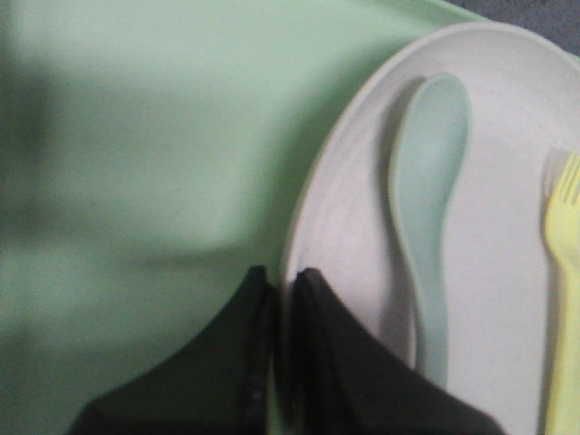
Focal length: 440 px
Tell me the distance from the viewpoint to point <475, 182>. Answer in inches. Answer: 8 in
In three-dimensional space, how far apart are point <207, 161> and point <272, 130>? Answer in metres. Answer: 0.03 m
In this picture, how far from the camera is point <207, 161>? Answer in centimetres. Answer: 14 cm
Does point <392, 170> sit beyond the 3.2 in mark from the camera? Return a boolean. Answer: true
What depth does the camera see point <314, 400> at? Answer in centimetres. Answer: 9 cm
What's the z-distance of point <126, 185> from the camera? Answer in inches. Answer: 5 in
